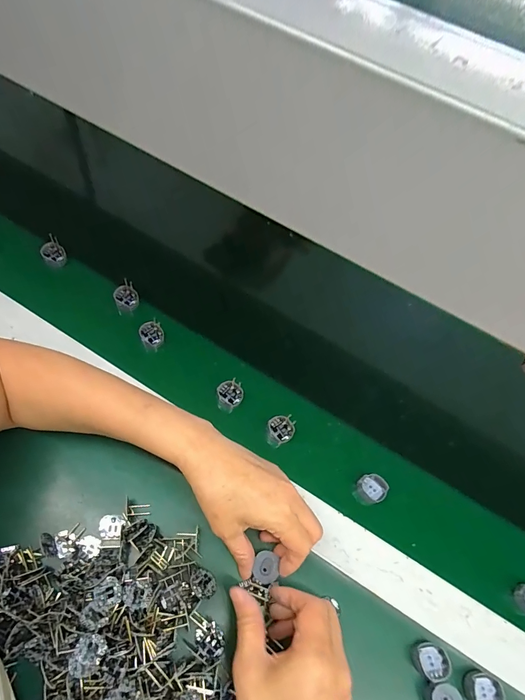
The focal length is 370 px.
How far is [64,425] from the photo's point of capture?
324 mm

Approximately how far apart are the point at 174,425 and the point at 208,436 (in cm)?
3.0

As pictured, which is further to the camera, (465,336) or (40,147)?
(40,147)

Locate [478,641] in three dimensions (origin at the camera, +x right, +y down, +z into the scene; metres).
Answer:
(0.191, 0.265, 0.302)

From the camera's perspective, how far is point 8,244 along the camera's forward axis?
49.3cm

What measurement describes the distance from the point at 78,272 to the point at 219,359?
8.54 inches

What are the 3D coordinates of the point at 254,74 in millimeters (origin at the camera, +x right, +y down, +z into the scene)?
(-7, -91, 166)

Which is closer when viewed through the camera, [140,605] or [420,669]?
[140,605]

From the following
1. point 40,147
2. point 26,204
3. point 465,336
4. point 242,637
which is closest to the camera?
point 242,637

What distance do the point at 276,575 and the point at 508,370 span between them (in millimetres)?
727

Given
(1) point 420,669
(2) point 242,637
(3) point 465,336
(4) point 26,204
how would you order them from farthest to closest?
(4) point 26,204
(3) point 465,336
(1) point 420,669
(2) point 242,637

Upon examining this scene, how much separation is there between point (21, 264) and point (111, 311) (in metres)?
0.135

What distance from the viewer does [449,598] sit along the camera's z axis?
0.322 m

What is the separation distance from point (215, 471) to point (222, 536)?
0.196ft

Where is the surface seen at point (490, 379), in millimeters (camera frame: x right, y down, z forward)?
(458, 93, 851)

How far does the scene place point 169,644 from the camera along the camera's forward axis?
24.4 cm

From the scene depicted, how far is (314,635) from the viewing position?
0.223m

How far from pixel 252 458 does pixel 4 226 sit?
0.452 meters

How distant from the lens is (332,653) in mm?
216

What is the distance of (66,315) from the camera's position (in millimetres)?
464

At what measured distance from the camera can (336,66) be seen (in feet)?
0.483

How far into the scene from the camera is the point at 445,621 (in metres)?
0.307
